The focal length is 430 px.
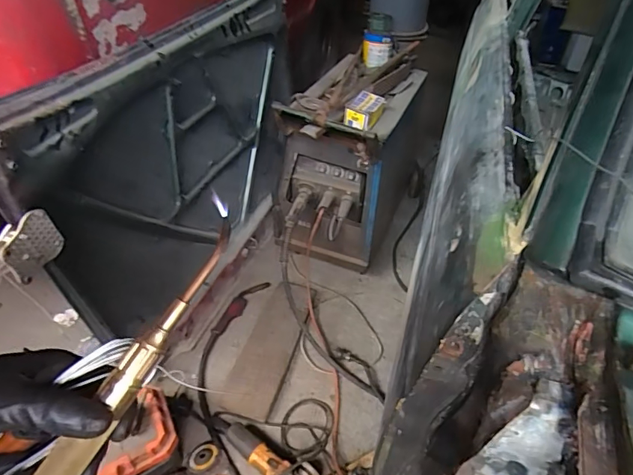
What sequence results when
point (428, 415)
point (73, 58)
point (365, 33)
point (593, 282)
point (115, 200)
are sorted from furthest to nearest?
point (365, 33), point (115, 200), point (73, 58), point (428, 415), point (593, 282)

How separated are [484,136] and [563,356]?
1.131 ft

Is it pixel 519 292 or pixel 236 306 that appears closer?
pixel 519 292

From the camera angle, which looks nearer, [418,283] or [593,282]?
[593,282]

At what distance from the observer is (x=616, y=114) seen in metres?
0.320

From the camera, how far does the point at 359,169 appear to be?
1.373m

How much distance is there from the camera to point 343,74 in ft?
4.868

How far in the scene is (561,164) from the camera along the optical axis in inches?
13.46

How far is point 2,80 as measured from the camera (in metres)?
0.984

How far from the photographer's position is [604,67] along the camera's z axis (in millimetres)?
346

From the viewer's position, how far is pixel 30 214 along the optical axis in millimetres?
935

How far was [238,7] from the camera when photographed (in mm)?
1391

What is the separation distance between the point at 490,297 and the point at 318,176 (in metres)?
1.167

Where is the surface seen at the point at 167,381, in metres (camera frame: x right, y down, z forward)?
(-0.439, 0.431, 1.378)

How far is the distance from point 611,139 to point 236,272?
1.499m

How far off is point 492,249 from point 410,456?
0.315 m

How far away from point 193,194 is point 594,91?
128.6 cm

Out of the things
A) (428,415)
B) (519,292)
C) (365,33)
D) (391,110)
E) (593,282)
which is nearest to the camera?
(593,282)

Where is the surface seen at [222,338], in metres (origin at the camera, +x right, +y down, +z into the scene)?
(-0.310, 0.344, 1.537)

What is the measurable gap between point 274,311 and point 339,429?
0.470 meters

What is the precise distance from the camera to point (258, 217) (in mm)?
1748

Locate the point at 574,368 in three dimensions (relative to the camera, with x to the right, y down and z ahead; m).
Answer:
(0.182, 0.093, 0.288)

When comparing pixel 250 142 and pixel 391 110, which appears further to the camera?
pixel 250 142
